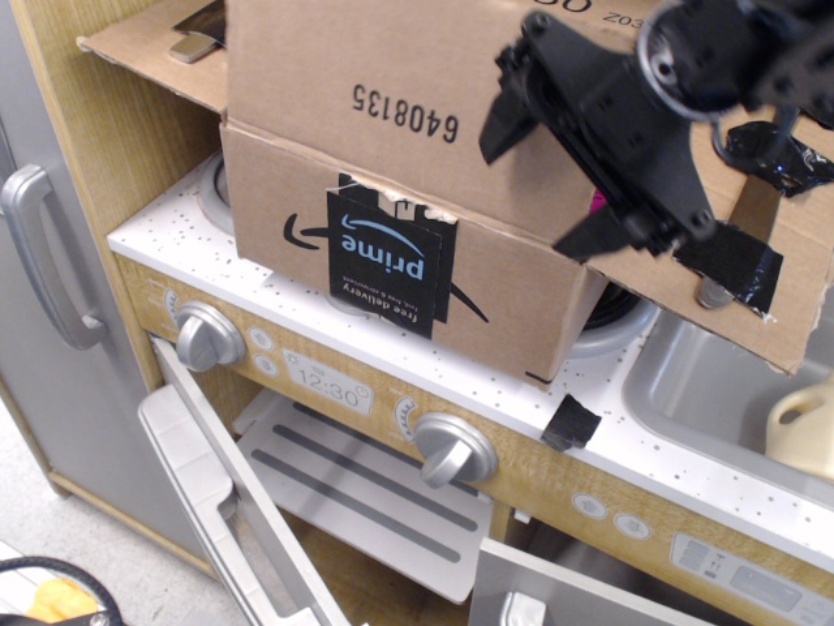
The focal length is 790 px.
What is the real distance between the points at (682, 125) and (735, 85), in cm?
2.2
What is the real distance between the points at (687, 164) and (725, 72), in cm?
6.8
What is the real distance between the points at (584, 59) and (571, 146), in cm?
3.4
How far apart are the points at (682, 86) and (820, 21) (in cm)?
5.1
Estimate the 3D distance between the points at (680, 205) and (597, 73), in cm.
5.7
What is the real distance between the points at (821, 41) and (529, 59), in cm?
12.3
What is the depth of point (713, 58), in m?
0.224
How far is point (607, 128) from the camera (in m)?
0.277
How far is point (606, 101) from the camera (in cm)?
26.9
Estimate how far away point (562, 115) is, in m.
0.301
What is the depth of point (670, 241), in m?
0.303
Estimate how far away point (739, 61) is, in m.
0.220
